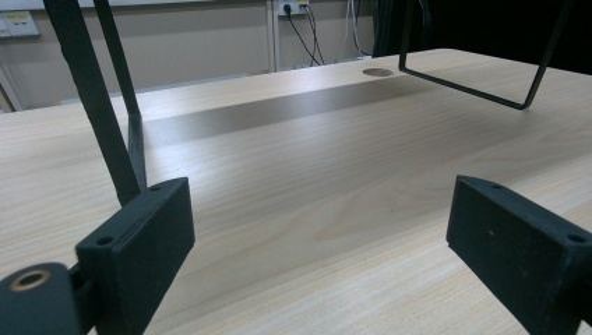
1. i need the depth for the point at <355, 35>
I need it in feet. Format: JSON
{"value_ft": 6}
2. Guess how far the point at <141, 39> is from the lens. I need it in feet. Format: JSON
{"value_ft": 4}
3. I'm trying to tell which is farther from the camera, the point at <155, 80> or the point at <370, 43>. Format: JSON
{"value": "point at <370, 43>"}
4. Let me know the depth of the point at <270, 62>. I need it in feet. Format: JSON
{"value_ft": 5}
